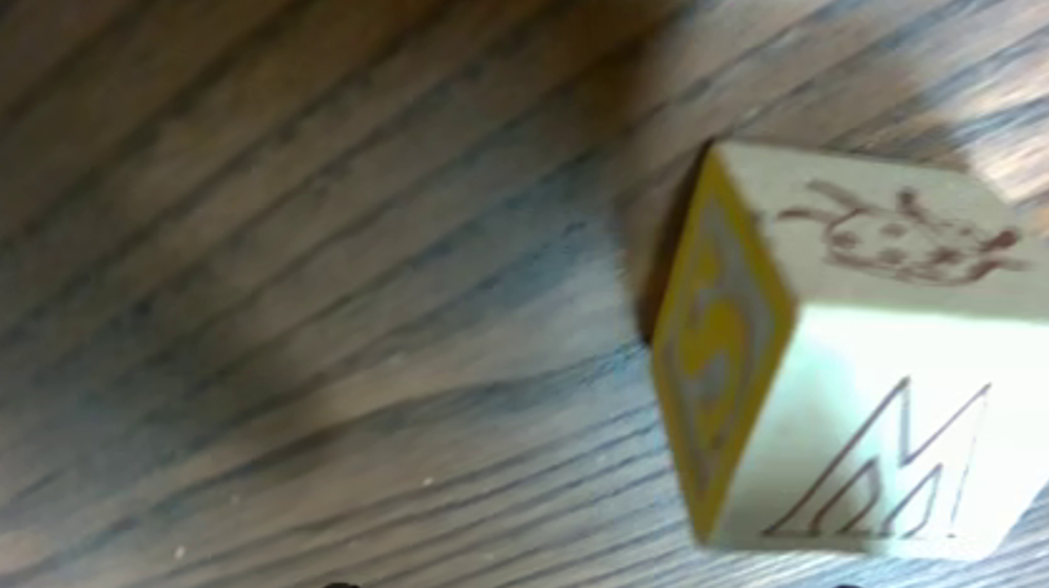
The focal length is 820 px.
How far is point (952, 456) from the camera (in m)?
0.071
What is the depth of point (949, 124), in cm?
8.5
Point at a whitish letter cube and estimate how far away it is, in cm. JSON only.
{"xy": [894, 355], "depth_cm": 6.4}
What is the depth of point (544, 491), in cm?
11.5
